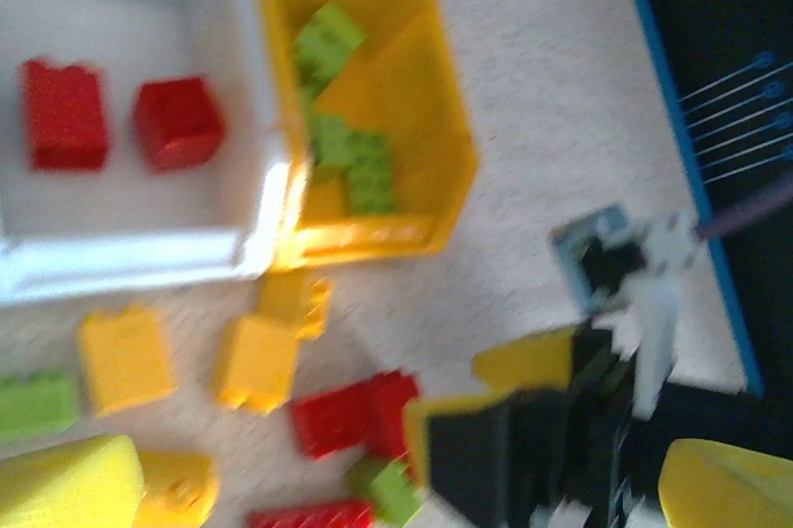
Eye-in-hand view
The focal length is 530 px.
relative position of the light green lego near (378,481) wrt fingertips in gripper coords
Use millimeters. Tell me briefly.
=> Roughly 10mm left, 151mm down and 129mm forward.
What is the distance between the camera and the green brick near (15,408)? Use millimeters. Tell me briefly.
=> Around 200mm.
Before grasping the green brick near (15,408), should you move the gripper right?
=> no
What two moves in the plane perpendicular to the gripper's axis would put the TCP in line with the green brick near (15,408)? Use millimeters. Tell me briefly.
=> Move 147mm left and 65mm down.
